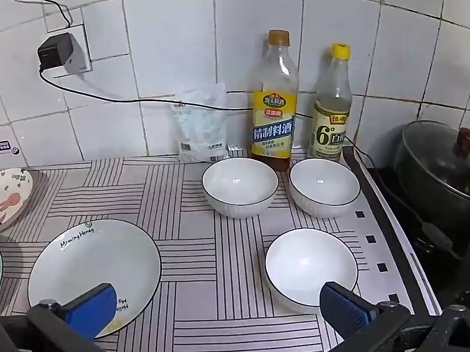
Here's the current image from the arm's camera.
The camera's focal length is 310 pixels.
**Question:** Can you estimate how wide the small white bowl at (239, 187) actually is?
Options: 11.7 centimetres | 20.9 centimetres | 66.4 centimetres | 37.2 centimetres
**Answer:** 11.7 centimetres

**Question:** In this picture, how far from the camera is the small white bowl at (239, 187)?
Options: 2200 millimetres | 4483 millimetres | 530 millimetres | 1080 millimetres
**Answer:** 530 millimetres

